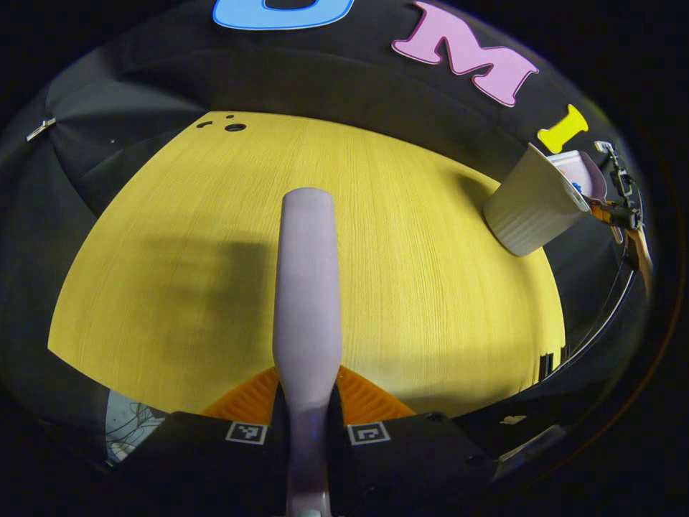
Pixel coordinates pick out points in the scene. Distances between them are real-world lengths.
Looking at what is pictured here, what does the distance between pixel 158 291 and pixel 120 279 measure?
69 mm

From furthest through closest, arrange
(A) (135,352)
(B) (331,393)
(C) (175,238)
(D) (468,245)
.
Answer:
1. (D) (468,245)
2. (C) (175,238)
3. (A) (135,352)
4. (B) (331,393)

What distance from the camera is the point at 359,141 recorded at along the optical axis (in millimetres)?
501

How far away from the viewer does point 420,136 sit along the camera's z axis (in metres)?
0.548

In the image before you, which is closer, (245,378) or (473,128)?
(245,378)

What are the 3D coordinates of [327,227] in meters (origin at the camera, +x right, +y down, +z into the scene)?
(-0.010, -0.021, 0.134)

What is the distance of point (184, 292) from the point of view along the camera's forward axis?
0.695 feet

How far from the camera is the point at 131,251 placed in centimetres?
20.9

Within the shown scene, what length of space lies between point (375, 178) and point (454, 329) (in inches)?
13.21

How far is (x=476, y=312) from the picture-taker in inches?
12.58

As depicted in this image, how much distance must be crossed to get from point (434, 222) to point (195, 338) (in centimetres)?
42.1

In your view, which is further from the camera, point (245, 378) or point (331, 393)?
point (245, 378)

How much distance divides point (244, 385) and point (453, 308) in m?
0.303

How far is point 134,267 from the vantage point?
201 mm

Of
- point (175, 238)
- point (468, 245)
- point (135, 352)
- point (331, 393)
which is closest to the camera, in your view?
point (331, 393)

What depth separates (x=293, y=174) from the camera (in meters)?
0.370

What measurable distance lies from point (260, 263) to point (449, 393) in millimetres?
322

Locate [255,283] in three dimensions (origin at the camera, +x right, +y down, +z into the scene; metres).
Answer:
(-0.101, 0.033, 0.247)

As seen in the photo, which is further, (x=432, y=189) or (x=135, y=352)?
(x=432, y=189)

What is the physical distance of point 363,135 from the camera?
0.528 meters

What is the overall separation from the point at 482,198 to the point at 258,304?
620 millimetres

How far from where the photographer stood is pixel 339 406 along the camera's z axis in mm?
85

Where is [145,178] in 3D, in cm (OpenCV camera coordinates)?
(-35.2, -17.3, 27.5)
